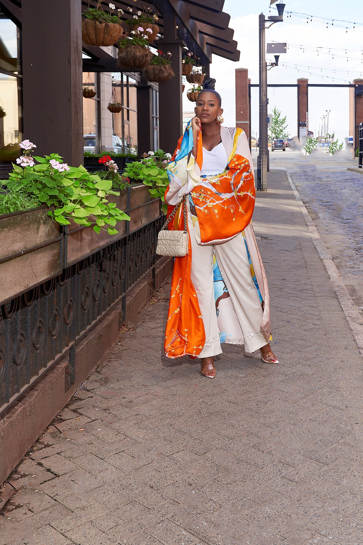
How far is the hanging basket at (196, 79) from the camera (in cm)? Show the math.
Edges: (186, 76), (203, 79)
Physical span ≈ 39.6 cm
Span in pixels = √((203 - 186)² + (79 - 76)²) = 17 px
Focal length ≈ 600 px
Distance from the camera = focal length × physical span / span in pixels = 600 × 39.6 / 17 = 1397.6 cm
